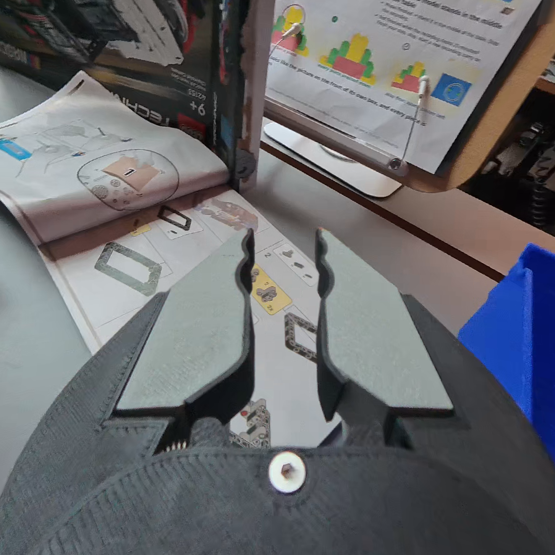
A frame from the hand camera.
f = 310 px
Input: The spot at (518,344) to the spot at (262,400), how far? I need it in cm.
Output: 15.5 centimetres.
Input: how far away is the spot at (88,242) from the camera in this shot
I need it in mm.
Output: 268 millimetres.
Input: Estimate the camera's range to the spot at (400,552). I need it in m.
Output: 0.043 metres.
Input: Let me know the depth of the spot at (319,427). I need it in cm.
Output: 20.8 centimetres.
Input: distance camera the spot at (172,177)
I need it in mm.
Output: 300 millimetres.
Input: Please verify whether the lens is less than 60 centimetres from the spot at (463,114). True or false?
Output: True.
